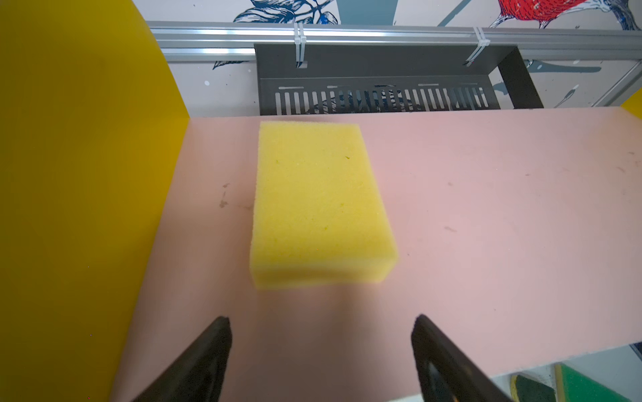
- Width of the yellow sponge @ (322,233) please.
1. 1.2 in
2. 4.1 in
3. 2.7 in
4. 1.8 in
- 3
